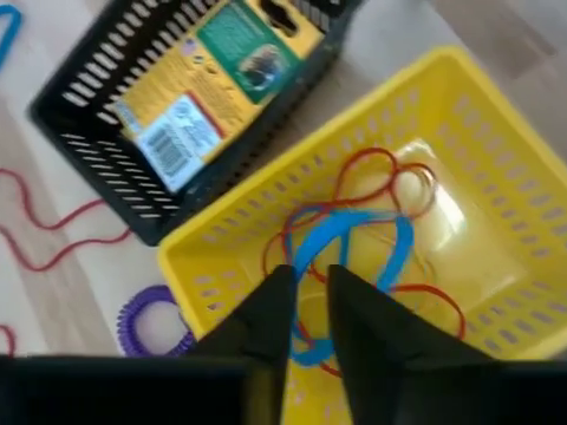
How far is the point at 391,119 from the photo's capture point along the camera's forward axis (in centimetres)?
17.3

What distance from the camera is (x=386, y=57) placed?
21.7 cm

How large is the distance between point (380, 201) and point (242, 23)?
123mm

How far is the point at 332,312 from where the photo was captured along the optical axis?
0.312ft

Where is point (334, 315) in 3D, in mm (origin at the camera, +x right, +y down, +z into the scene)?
(12, 25, 93)

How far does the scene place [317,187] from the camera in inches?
7.68

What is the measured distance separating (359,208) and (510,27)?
0.123 meters

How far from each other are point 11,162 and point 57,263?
0.285 feet

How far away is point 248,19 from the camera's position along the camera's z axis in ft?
0.691

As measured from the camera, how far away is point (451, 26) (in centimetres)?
21.0

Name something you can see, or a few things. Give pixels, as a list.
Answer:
- blue band (308,254)

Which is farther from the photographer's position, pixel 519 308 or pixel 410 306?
pixel 410 306

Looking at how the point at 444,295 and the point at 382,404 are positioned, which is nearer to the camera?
the point at 382,404

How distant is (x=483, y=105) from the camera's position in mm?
151

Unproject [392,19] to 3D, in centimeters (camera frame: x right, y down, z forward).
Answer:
(6.2, -11.0, 21.9)

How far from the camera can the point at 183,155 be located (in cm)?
21.1

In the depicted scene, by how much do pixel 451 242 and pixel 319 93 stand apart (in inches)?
4.28
